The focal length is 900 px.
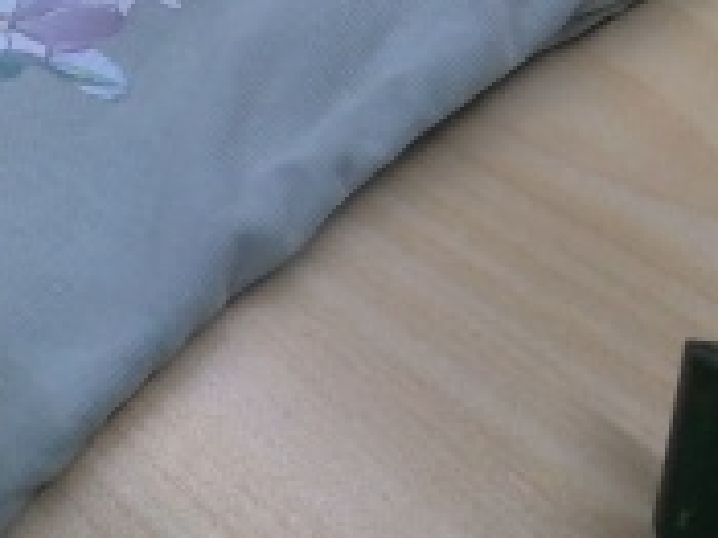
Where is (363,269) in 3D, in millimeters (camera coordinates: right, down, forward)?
(0, 0, 120)

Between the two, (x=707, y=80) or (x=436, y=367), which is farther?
(x=707, y=80)

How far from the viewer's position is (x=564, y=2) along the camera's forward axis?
137 mm

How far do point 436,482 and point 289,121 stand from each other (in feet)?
0.174

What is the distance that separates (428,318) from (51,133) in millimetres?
59

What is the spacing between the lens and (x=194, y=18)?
13.6 centimetres

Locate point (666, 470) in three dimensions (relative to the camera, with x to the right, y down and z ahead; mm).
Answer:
(31, 20, 94)

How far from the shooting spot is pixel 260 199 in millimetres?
116

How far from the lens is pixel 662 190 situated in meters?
0.132

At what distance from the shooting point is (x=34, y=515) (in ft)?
0.316

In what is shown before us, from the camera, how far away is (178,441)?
0.339 feet

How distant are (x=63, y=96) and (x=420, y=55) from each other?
0.169 ft

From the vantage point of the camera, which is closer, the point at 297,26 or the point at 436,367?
the point at 436,367

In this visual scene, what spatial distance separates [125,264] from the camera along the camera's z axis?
11.3 centimetres

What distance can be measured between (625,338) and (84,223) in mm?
71

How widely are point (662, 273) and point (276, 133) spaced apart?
5.4 centimetres

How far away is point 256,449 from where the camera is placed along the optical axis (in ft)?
0.342

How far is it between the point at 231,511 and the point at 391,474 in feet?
0.063

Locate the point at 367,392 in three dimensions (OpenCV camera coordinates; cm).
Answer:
(0.1, 1.5, 11.0)

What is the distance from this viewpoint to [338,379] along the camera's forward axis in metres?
0.110
